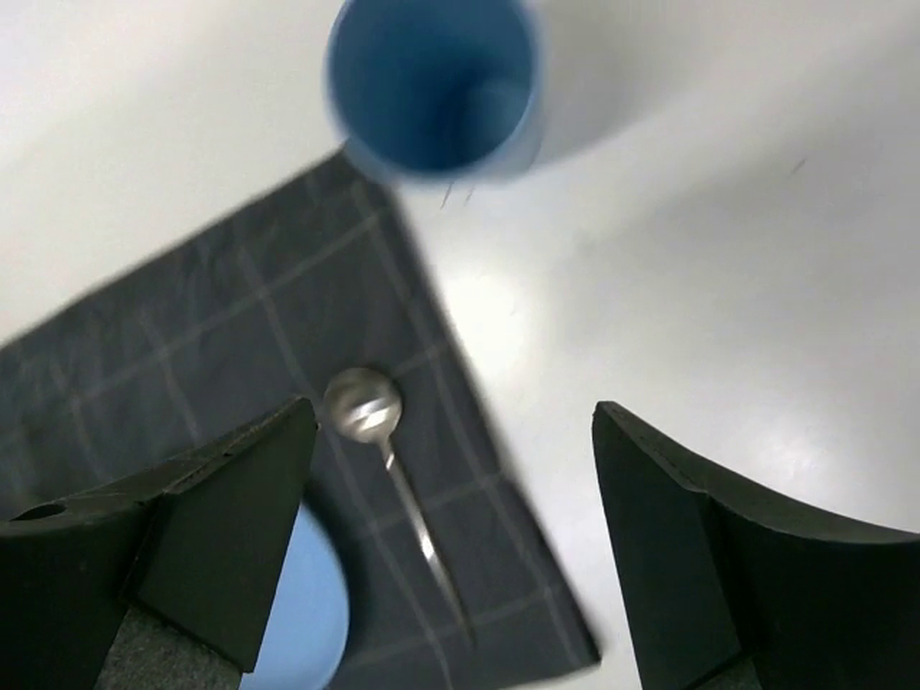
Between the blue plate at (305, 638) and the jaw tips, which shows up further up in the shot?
the jaw tips
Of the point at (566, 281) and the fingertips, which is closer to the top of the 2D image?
the point at (566, 281)
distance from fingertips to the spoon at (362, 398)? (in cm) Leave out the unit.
23.1
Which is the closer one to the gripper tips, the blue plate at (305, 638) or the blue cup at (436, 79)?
blue cup
